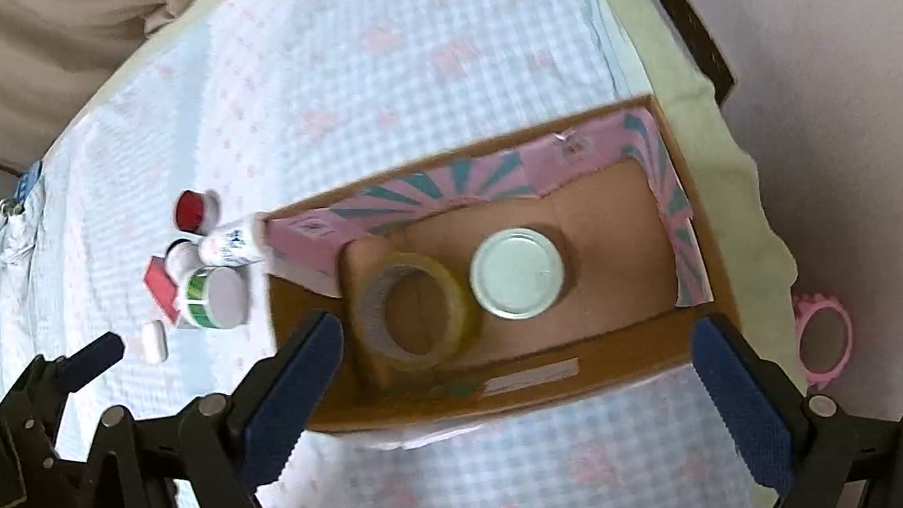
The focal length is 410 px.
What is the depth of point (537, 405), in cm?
22.0
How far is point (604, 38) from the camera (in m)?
0.375
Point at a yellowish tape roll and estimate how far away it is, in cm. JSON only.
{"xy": [416, 311], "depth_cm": 34.0}
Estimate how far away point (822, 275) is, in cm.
41.2
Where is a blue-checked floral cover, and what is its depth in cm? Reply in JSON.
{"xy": [392, 34], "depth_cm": 42.6}
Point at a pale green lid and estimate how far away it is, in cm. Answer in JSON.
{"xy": [517, 274], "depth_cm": 29.7}
